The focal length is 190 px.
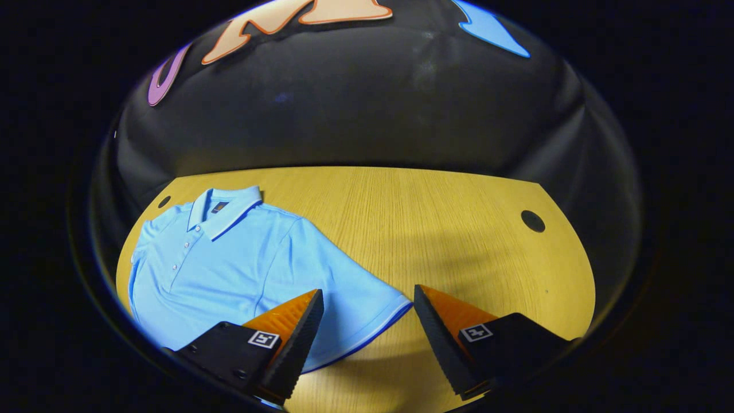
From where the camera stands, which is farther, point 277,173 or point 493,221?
point 277,173

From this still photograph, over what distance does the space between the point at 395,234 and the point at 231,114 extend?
0.392 m

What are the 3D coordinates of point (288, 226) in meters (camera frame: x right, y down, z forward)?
(-0.101, 0.022, 0.218)

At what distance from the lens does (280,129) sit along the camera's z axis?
0.278 meters

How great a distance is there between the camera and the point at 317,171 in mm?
317

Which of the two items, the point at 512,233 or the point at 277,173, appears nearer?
the point at 512,233

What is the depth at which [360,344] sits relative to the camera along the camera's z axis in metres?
0.117

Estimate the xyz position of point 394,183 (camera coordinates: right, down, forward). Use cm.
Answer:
(4.3, -5.0, 28.6)

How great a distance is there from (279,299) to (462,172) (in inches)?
15.69

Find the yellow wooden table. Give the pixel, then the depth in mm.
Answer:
(402, 229), 216 mm

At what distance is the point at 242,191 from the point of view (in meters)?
0.269

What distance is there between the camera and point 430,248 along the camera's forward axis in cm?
19.6

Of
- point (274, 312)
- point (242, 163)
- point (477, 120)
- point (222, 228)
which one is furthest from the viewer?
point (242, 163)

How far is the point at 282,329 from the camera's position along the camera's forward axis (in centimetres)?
7.6

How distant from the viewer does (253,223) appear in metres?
0.214

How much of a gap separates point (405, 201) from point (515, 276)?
19.4 centimetres

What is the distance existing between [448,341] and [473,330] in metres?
0.015

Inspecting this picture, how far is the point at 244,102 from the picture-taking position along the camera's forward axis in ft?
0.728
